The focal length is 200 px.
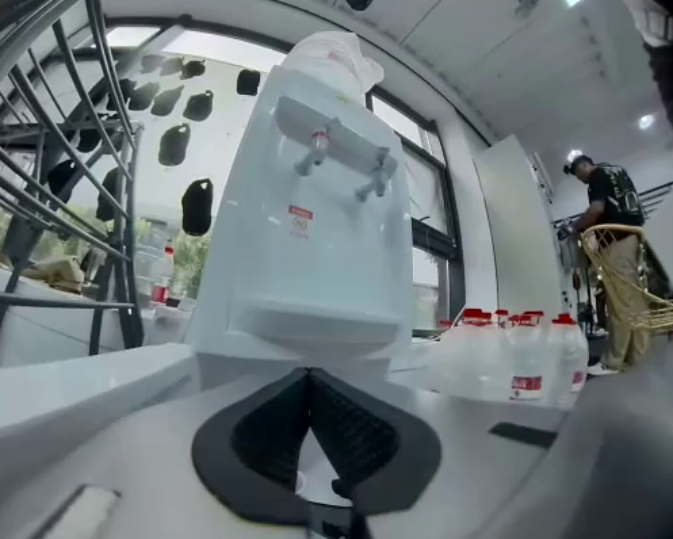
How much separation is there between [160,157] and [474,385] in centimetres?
145.9

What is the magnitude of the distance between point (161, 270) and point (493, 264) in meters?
1.820

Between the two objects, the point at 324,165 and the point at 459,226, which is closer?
the point at 324,165

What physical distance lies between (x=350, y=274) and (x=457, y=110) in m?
2.619

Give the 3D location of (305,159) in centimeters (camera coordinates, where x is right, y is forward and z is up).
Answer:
(-3.9, 25.6, 15.1)

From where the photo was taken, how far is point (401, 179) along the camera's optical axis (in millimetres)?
368

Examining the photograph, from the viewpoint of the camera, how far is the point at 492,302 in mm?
1258

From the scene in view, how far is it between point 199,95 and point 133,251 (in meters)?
1.069

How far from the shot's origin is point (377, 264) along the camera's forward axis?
12.45 inches

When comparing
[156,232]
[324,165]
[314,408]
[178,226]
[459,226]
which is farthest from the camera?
[459,226]

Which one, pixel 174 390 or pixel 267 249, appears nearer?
pixel 174 390

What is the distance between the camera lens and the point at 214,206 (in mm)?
752

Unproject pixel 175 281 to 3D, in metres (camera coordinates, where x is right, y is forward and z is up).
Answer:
(-0.623, 0.646, -0.045)

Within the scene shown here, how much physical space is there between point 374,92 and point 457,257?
5.299 feet

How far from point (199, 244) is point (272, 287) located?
0.698 metres

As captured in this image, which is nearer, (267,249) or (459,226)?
(267,249)

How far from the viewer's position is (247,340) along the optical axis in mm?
161

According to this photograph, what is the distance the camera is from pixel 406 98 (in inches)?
65.33

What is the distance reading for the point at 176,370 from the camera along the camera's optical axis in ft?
0.351

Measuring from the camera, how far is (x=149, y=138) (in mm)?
614

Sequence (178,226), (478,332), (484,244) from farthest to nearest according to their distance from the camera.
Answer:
(484,244) > (178,226) > (478,332)

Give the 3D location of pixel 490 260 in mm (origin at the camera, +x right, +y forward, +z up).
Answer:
(1094, 1308, 62)

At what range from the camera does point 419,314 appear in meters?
1.373
